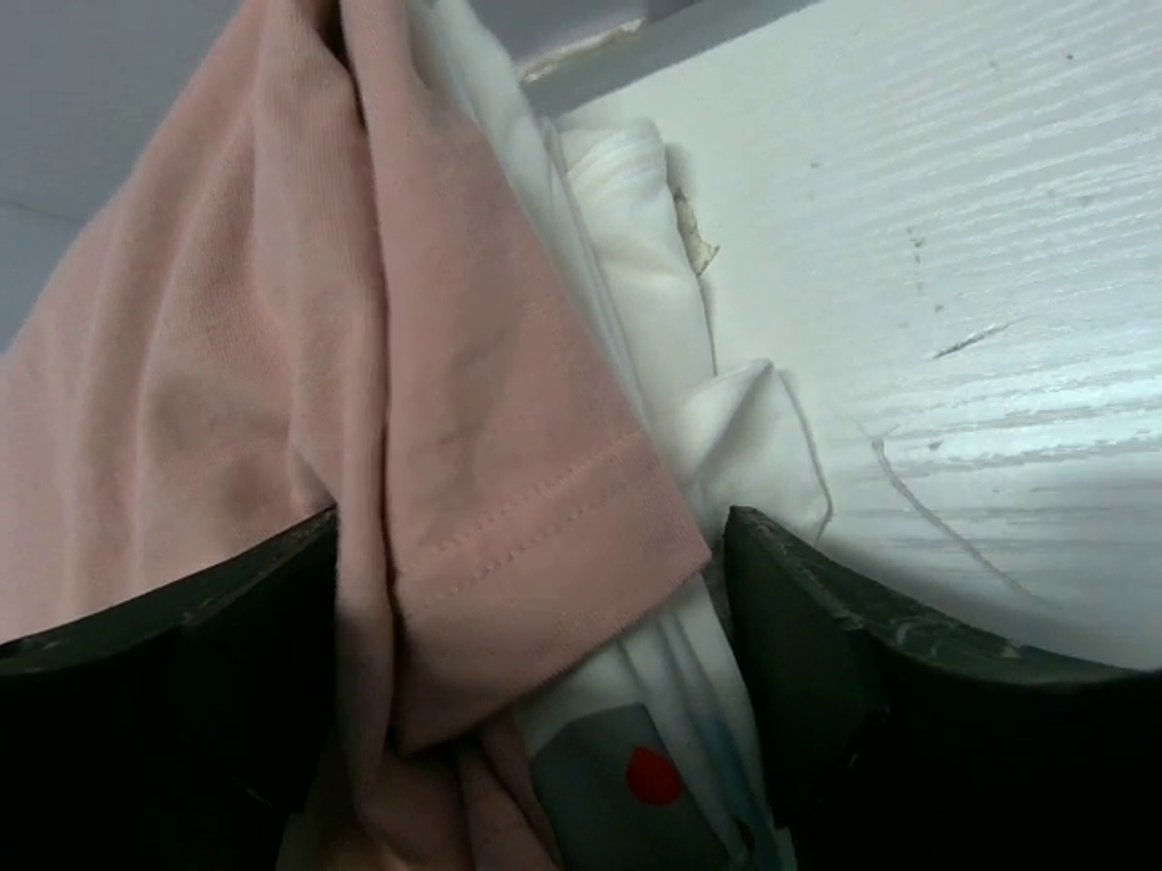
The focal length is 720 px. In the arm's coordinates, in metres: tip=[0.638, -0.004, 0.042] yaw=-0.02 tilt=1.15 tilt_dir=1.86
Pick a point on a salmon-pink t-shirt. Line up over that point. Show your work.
Salmon-pink t-shirt: pixel (236, 363)
Where the gripper would land: (541, 522)
Offset right in the image ~ -0.048 m
Offset up in the image ~ 0.032 m
Image right, in the arm's axes = (cos(yaw), sin(yaw)) = (cos(-0.02), sin(-0.02)) = (1.000, -0.020)
Image up, in the arm's axes = (-sin(yaw), cos(yaw)) = (0.020, 1.000)
Move = offset right * image right + offset up * image up = -0.048 * (1.000, -0.020) + 0.032 * (0.020, 1.000) = (-0.047, 0.033) m
New position = tip + move = (0.638, -0.004) + (-0.047, 0.033) = (0.591, 0.029) m
Distance to move = sqrt((-0.047)**2 + 0.033**2) = 0.057 m
Already lined up (within 0.02 m)? 0.057 >= 0.02, so no
